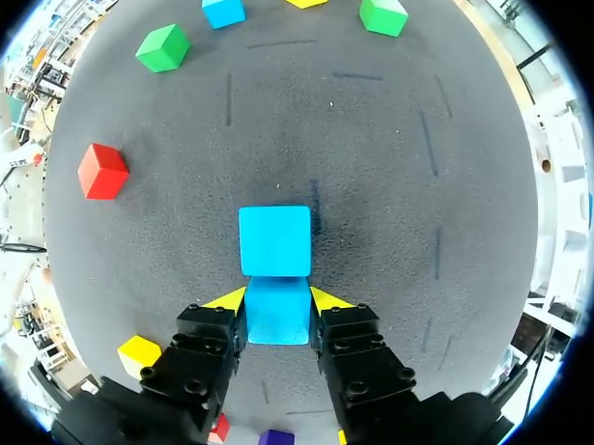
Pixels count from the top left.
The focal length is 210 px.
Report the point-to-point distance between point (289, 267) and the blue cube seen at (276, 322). Straight line: 0.03m.
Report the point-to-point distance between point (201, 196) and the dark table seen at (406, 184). Straight line: 0.12m.
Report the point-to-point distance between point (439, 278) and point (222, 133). Straight line: 0.17m.
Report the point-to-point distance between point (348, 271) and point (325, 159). Straight line: 0.07m.
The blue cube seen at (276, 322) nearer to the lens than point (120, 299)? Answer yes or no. Yes
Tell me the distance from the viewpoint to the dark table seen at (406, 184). 0.11m.
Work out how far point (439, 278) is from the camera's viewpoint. It's about 0.11m away.
